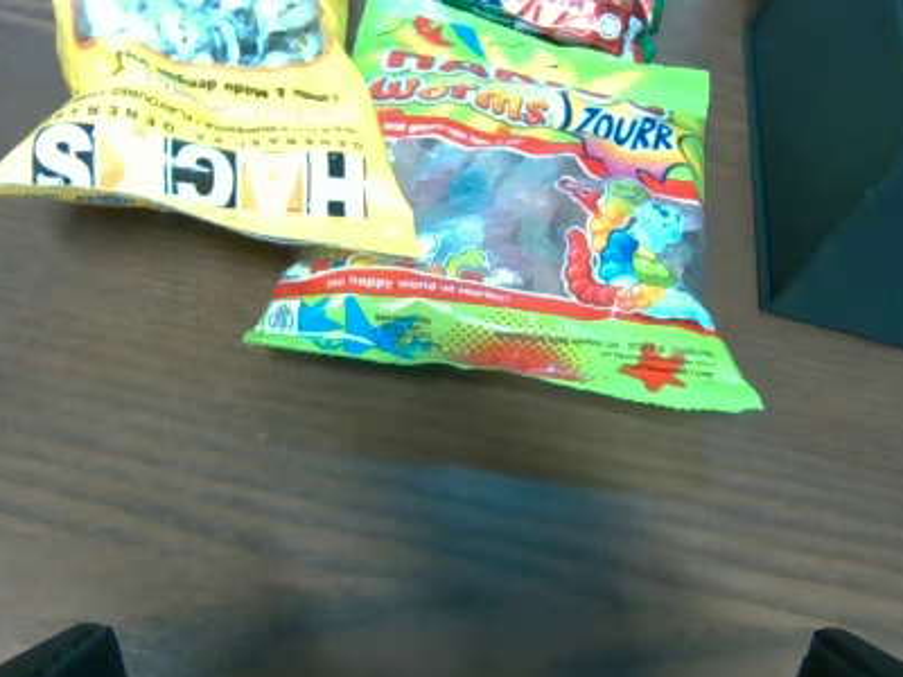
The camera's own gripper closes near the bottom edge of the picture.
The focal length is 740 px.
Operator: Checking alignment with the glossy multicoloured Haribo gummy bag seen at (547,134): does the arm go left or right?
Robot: right
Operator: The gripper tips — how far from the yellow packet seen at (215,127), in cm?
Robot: 17.5
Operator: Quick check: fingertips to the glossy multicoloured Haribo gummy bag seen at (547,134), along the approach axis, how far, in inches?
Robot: 7.8
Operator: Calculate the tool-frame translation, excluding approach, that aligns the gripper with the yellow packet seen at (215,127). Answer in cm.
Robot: left by 6.9, up by 5.2
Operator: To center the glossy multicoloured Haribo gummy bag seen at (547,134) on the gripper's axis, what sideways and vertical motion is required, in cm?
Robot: right by 3.2, up by 4.6
